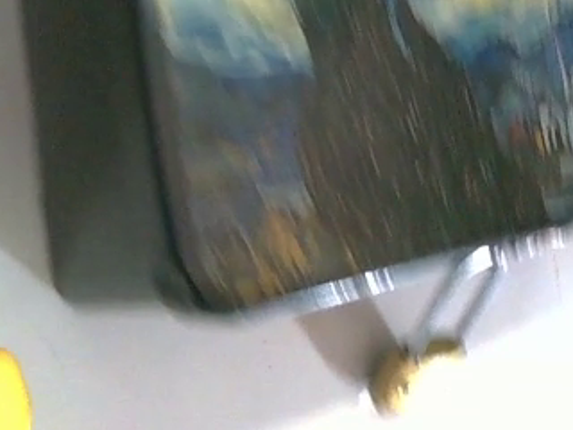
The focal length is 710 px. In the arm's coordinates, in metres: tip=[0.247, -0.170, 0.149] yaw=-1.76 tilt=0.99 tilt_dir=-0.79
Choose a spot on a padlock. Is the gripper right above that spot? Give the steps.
Padlock: at (410, 369)
Where the gripper would land: (59, 365)
Gap right in the image: about 0.111 m
Gap up in the image: about -0.003 m
Image right, in the arm's axes = (cos(yaw), sin(yaw)) = (cos(-1.76), sin(-1.76)) = (-0.188, -0.982)
Image up, in the arm's axes = (-sin(yaw), cos(yaw)) = (0.982, -0.188)
Move = gap right * image right + gap up * image up = 0.111 * (-0.188, -0.982) + (-0.003) * (0.982, -0.188) = (-0.024, -0.108) m
New position = tip + move = (0.247, -0.170) + (-0.024, -0.108) = (0.223, -0.278) m
Length of the move = sqrt((-0.024)^2 + (-0.108)^2) = 0.111 m
Lined up (within 0.02 m)? 0.111 >= 0.02, so no
